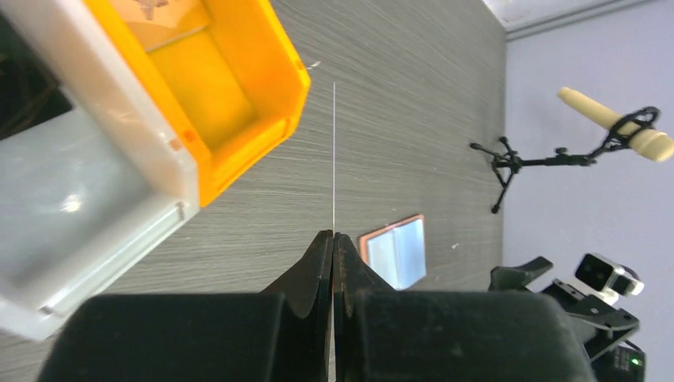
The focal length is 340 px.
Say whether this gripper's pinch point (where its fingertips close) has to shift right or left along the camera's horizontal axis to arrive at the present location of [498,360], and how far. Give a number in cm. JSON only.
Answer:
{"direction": "right", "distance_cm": 1.7}

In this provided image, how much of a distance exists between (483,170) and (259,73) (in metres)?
0.63

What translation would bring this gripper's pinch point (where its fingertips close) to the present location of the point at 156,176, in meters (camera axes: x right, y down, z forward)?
(-0.125, -0.030, 0.094)

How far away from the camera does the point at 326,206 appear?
409mm

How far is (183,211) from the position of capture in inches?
9.65

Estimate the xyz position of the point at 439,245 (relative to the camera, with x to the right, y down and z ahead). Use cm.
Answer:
(18.4, 9.6, 61.7)

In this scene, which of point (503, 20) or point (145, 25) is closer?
point (145, 25)

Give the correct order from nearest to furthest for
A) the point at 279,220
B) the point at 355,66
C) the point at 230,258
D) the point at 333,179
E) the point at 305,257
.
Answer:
the point at 305,257, the point at 230,258, the point at 279,220, the point at 333,179, the point at 355,66

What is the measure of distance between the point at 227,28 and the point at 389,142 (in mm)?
287

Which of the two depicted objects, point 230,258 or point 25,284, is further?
point 230,258

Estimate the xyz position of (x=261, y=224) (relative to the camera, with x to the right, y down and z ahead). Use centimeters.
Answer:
(-7.6, 3.3, 34.2)

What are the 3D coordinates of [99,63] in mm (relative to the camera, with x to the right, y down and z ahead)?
(-127, -69, 182)

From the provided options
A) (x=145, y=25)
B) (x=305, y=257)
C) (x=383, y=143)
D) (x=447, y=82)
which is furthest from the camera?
(x=447, y=82)

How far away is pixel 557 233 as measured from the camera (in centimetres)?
82.6

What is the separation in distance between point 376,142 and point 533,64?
0.67 metres

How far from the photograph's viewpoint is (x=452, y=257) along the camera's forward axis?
65.6 centimetres

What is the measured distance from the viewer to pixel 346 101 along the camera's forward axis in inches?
17.18

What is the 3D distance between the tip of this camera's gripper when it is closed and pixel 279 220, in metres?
0.22

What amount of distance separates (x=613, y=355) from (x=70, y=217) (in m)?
0.60

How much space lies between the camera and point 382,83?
494 mm

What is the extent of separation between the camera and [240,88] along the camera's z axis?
321 mm

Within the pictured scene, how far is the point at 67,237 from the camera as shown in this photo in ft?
0.75

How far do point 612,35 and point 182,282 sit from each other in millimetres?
1013

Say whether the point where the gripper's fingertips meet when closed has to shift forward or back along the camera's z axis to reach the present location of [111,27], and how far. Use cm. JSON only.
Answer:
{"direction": "forward", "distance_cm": 3.1}

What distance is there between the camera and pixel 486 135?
78.9 cm

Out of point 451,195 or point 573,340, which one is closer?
point 573,340

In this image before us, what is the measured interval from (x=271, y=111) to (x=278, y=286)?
0.849ft
